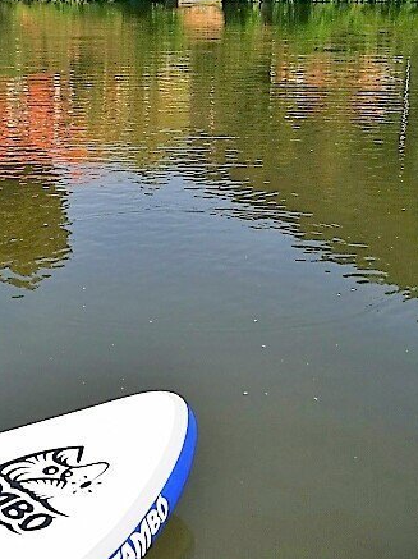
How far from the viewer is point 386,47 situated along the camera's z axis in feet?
114

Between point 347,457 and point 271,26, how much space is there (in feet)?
123

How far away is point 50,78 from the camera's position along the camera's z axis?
26.9m

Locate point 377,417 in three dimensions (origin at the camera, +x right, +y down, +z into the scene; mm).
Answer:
(1527, 1245, 8798)

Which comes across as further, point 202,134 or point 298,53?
point 298,53

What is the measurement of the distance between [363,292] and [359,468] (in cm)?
378

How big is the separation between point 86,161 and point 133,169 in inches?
41.0

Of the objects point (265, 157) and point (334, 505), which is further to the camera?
point (265, 157)

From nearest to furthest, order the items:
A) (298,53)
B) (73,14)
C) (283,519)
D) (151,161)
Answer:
(283,519) → (151,161) → (298,53) → (73,14)

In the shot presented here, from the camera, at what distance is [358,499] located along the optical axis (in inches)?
300

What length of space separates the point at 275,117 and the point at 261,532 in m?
15.1

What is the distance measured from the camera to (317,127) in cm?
2008

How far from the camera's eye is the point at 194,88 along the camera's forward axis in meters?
25.1

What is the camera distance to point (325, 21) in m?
45.9

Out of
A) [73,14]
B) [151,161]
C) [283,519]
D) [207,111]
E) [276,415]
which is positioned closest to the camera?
[283,519]

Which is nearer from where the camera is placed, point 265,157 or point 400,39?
point 265,157

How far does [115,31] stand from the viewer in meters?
41.3

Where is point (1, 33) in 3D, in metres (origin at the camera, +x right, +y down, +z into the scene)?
(-8.88, -10.55, 38.68)

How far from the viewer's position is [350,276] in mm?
11919

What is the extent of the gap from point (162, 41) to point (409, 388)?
1172 inches

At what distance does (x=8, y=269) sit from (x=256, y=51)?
75.9 feet

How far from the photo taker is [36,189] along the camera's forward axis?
50.6ft

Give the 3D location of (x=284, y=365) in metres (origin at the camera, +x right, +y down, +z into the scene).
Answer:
(0.75, 0.86, 9.64)
